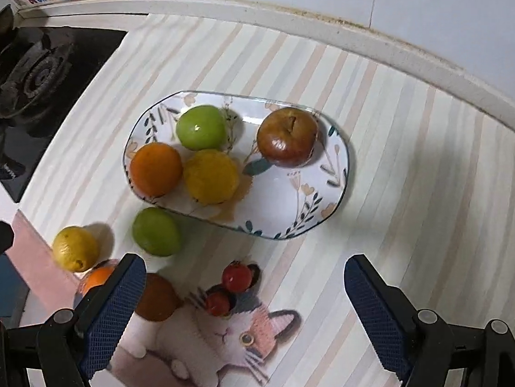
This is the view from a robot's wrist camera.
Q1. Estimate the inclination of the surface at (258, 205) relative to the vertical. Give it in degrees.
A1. 81°

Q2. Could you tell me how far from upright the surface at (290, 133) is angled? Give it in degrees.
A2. 81°

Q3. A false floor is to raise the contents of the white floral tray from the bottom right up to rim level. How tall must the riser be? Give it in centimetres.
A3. 2 centimeters

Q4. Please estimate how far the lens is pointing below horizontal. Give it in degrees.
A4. 72°

